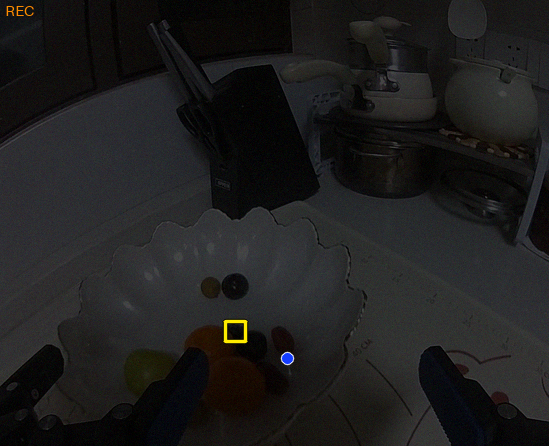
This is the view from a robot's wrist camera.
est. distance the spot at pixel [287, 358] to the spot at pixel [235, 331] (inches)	2
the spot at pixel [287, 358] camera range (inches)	9
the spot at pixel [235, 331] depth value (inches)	10
